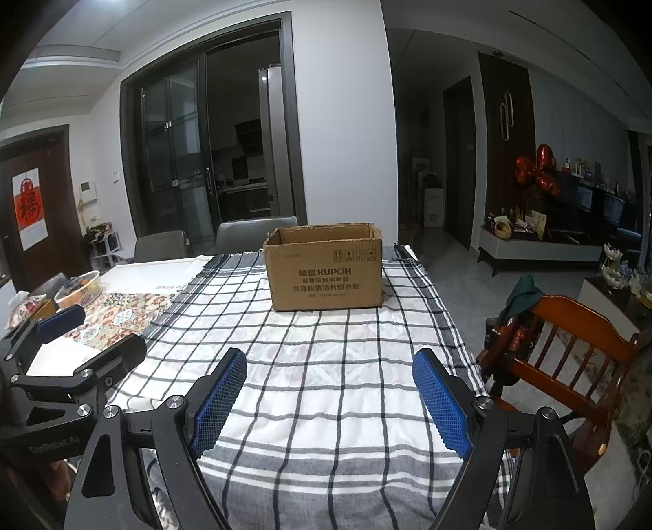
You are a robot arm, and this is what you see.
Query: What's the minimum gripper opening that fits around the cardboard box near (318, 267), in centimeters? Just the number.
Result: 23.2
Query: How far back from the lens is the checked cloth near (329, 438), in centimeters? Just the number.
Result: 27.9
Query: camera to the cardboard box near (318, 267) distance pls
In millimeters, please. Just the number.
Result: 497
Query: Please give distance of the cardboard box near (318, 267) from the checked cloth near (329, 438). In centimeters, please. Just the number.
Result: 31.8
